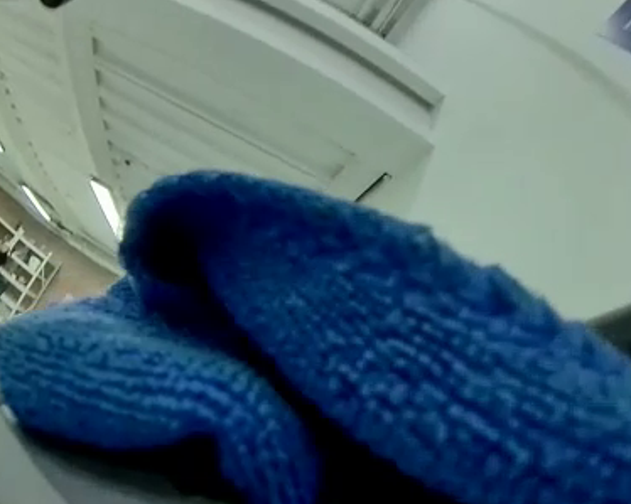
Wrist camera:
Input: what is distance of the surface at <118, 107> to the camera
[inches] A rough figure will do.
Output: 52
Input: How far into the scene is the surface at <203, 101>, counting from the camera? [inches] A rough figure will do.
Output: 46
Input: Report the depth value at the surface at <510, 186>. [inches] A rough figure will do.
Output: 19
